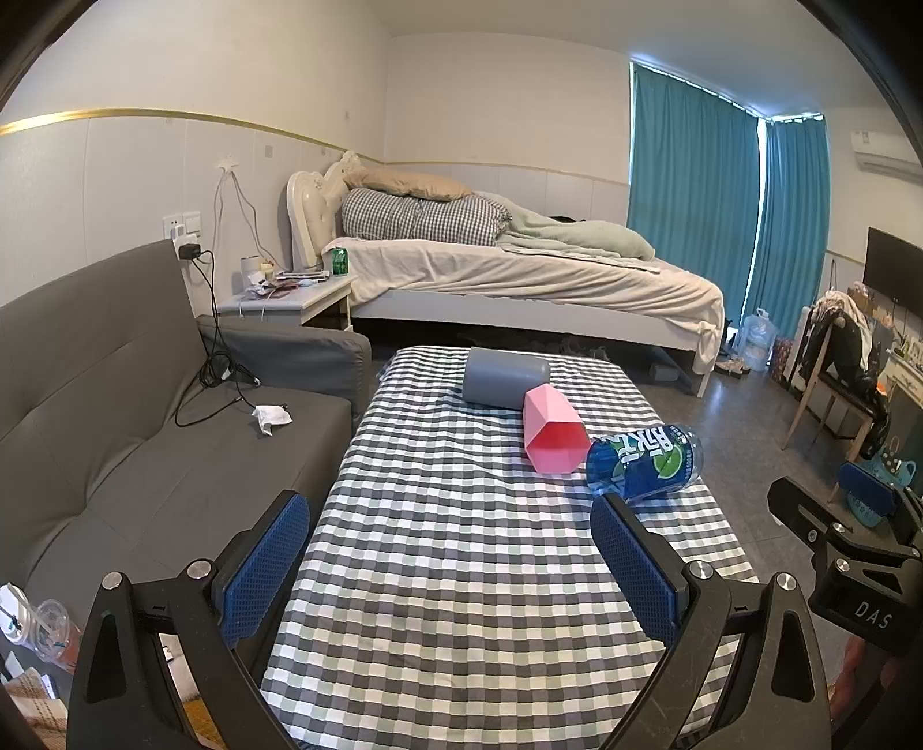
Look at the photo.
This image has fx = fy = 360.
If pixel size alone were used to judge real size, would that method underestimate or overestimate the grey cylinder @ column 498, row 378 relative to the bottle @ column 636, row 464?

Underestimate.

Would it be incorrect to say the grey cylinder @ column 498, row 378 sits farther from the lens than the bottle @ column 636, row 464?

No.

